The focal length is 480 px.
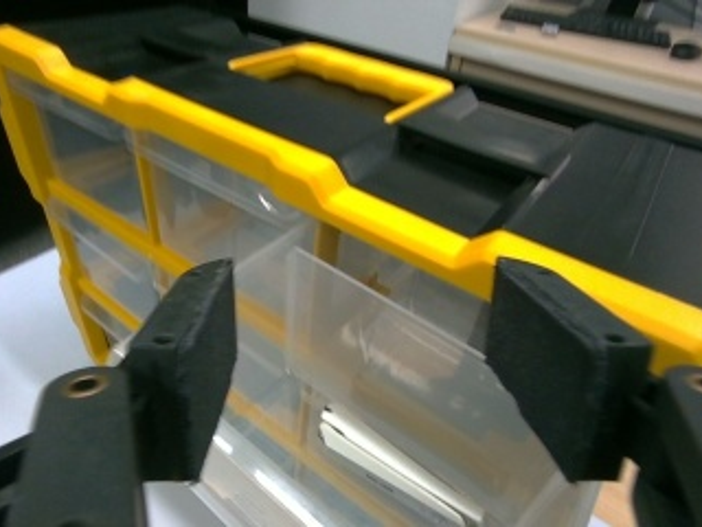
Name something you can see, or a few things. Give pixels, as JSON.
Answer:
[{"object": "clear drawer", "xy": [406, 363]}]

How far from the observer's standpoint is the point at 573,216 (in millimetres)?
170

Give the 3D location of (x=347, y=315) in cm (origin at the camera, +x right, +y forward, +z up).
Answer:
(-0.2, 17.4, -1.9)

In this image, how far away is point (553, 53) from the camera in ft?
4.04

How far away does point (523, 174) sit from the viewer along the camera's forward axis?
0.20 meters

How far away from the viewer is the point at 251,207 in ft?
0.66

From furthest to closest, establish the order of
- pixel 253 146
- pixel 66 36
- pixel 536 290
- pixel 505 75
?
pixel 505 75, pixel 66 36, pixel 253 146, pixel 536 290

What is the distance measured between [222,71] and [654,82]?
3.958ft

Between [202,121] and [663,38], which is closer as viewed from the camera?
[202,121]

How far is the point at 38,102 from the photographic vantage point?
26.7 cm

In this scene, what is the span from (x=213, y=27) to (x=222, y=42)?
1.34 inches

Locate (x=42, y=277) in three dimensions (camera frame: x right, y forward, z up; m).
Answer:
(-0.374, 0.553, -0.017)

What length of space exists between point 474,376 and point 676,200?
4.40 inches

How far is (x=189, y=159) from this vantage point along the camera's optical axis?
0.21 metres

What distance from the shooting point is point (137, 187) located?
0.885 feet

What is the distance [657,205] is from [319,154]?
5.03 inches

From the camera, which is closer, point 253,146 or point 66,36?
point 253,146

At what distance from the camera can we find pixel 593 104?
1.21 metres
